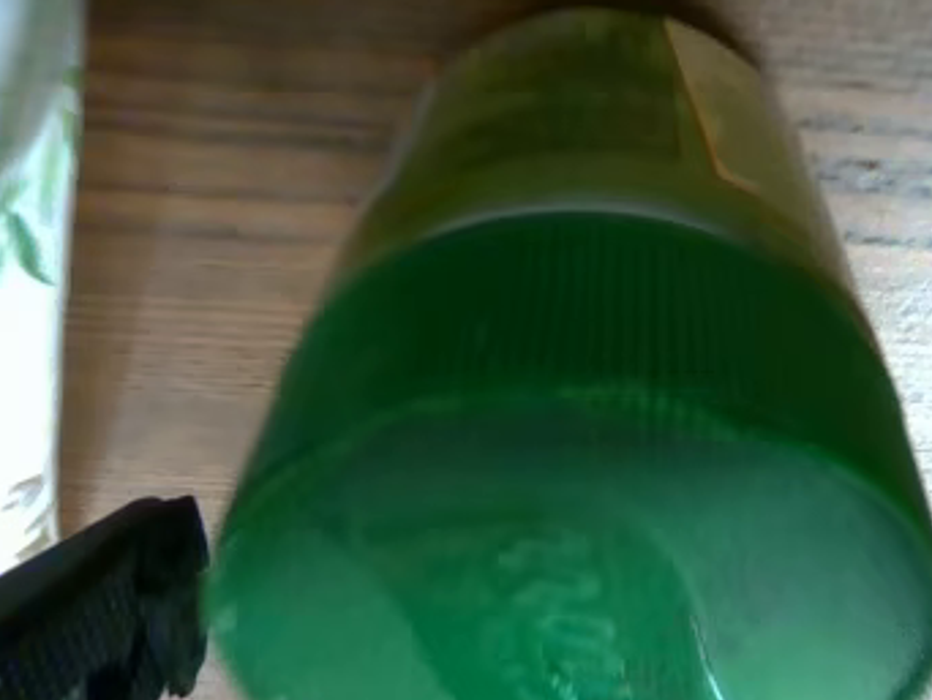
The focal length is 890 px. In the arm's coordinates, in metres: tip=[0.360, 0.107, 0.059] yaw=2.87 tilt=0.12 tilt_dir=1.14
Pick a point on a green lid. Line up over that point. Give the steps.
Green lid: pixel (584, 478)
Going straight down, the gripper lands at: (587, 229)
Gap right in the image ~ 0.001 m
Gap up in the image ~ 0.029 m (as if seen from straight overhead; perspective puts the point's pixel below the landing spot)
Image right, in the arm's axes = (cos(yaw), sin(yaw)) = (cos(2.87), sin(2.87)) = (-0.963, 0.268)
Image up, in the arm's axes = (-sin(yaw), cos(yaw)) = (-0.268, -0.963)
Move = gap right * image right + gap up * image up = 0.001 * (-0.963, 0.268) + 0.029 * (-0.268, -0.963) = (-0.009, -0.028) m
Target = tip + move = (0.360, 0.107) + (-0.009, -0.028) = (0.351, 0.079) m
Length of the move = sqrt((-0.009)**2 + (-0.028)**2) = 0.029 m
Lined up to begin with (within 0.02 m)? 0.029 >= 0.02, so no
